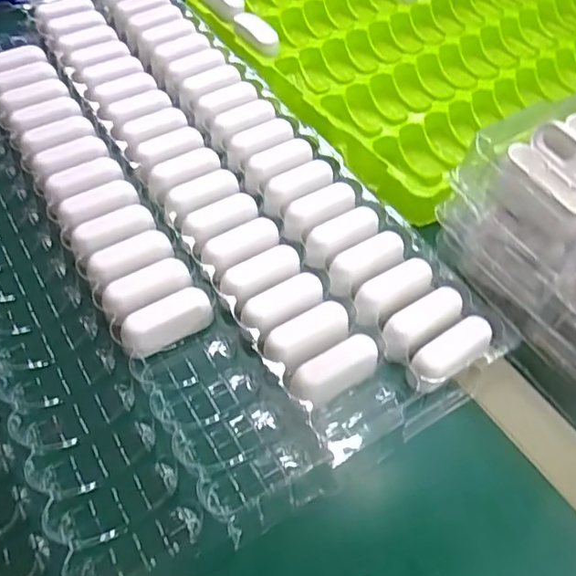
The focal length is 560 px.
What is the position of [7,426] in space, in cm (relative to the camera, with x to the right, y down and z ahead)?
(-16.4, 8.2, 32.6)

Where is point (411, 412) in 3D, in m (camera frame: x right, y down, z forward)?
(0.080, 0.081, 0.362)

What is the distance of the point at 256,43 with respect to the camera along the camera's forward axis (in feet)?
1.869

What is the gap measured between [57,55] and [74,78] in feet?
0.160

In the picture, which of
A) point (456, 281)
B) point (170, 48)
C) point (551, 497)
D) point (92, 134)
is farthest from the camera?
point (170, 48)

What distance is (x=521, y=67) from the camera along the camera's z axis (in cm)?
56.1

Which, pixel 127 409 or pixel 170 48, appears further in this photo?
pixel 170 48

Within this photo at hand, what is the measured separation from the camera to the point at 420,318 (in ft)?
1.241

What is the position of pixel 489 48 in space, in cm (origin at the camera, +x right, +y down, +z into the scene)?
(22.0, -26.0, 60.8)

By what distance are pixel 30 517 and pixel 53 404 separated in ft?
0.223

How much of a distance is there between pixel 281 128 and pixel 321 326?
8.00 inches

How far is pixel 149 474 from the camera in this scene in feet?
1.091

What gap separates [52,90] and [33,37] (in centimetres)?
11.1

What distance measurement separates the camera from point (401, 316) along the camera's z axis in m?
0.380

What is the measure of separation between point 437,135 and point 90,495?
1.409 ft

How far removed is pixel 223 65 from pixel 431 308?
0.321 metres

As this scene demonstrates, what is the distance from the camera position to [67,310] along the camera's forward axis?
400 mm

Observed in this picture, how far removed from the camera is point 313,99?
521 mm

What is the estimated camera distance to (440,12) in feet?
2.091

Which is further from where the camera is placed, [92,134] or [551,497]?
[92,134]

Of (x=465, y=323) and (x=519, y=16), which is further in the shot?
(x=519, y=16)

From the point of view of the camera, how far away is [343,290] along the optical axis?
0.400m

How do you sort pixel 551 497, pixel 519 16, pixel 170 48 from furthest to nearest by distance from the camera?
pixel 519 16, pixel 170 48, pixel 551 497
